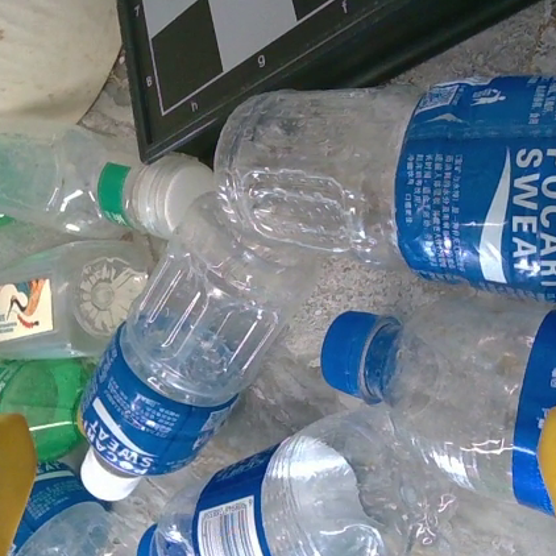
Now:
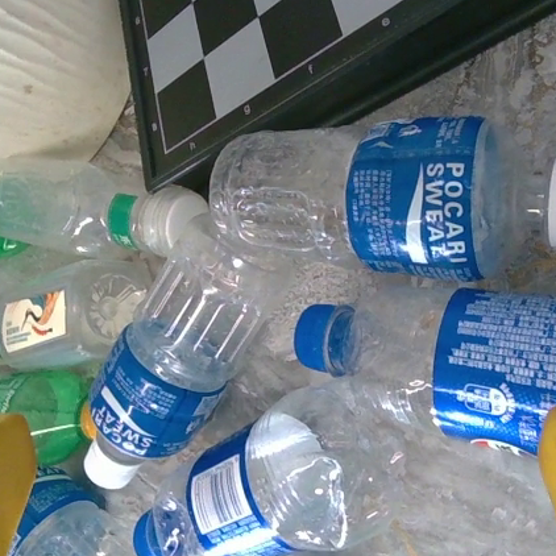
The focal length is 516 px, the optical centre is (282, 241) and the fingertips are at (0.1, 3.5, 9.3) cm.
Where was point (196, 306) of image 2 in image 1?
[200, 313]
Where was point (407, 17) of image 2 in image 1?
out of view
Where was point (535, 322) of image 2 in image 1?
out of view
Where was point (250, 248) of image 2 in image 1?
[266, 241]
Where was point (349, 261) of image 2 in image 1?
[395, 267]
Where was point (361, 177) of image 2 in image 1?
[418, 163]
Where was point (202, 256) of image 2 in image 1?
[205, 251]
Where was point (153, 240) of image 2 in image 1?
[150, 220]
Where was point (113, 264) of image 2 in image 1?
[107, 245]
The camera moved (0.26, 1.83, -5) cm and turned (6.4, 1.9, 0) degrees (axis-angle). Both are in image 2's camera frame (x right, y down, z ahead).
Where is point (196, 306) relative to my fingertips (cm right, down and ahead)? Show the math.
In image 1: (200, 313)
Lens distortion: small
With the camera's turn undone = (200, 313) rotated by (-6.4, -1.9, 0) degrees = (180, 374)
Disparity in y = 374 - 306 = 68 px
Pixels from centre = 374 - 241 = 133 px
Depth = (focal length · move down - pixels from centre · move ahead) / disparity = (516 · 1.83 - 133 · (-5)) / 68 = (944.28 - (-665)) / 68 = 1609.28 / 68 = 23.7 cm
Right of the camera = (x - centre x) · depth / focal length = (196 - 282) · 23.7 / 516 = -4.0 cm
Down from the camera = (y - centre y) · depth / focal length = (306 - 241) · 23.7 / 516 = 3.0 cm
From the fingertips = (right, down, depth) - fingertips = (-4.0, 3.0, 23.7) - (0.1, 3.5, 9.3) = (-4.1, -0.5, 14.4) cm
Would closing now pinch that exact spot? no
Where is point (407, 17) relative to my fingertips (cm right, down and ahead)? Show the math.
In image 1: out of view, so can't triangulate
Depth by eye ≈ 21.4 cm
Right of the camera = (x - centre x) · depth / focal length = (407 - 282) · 21.4 / 516 = 5.2 cm
Down from the camera = (y - centre y) · depth / focal length = (17 - 241) · 21.4 / 516 = -9.3 cm
From the fingertips = (right, down, depth) - fingertips = (5.2, -9.3, 21.4) - (0.1, 3.5, 9.3) = (5.1, -12.8, 12.1) cm
Would closing now pinch that exact spot? no
